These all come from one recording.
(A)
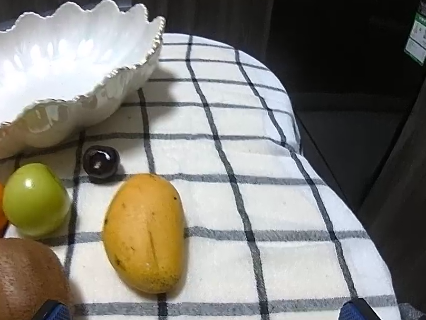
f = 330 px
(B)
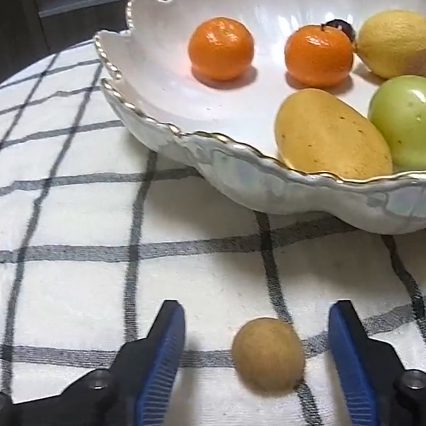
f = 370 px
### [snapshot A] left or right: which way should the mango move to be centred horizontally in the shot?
Right.

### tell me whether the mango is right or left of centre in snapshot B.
Right.

